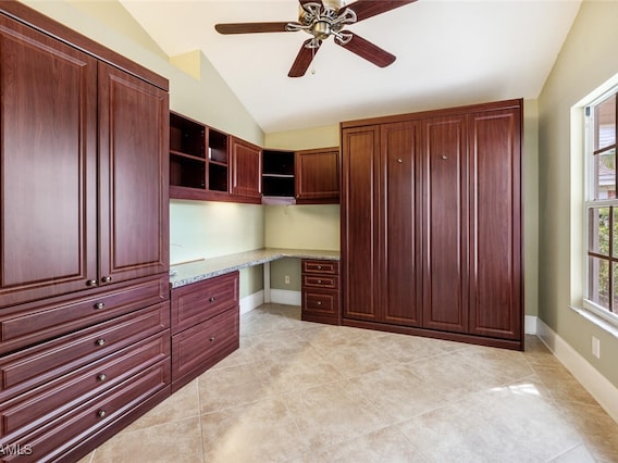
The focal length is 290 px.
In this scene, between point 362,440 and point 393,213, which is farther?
point 393,213

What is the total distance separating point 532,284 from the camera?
10.8ft

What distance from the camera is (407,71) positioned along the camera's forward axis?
10.1 feet

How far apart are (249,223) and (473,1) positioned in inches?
130

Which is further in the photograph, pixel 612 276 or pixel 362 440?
pixel 612 276

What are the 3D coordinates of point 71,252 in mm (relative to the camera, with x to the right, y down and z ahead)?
(-1250, 111, 1515)

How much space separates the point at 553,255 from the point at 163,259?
3.50 m

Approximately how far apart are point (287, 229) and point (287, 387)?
8.24 feet

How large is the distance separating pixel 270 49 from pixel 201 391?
10.6 feet

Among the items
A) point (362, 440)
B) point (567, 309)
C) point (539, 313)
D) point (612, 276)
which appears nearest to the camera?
point (362, 440)

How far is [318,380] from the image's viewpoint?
2.35 metres

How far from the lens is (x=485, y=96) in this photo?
3.25m

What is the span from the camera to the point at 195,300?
2335 mm

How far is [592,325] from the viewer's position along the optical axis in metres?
2.17

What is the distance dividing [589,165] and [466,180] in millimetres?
895

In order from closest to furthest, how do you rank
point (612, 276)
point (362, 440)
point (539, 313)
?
point (362, 440) < point (612, 276) < point (539, 313)

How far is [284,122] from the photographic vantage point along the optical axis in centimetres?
418

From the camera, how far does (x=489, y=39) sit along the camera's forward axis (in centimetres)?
266

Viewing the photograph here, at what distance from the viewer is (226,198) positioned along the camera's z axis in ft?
9.77

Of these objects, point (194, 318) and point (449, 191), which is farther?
point (449, 191)

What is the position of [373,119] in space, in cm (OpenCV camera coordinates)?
(72, -126, 326)

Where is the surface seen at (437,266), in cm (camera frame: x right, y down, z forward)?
(136, 37, 308)

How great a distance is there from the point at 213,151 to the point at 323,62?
152 centimetres
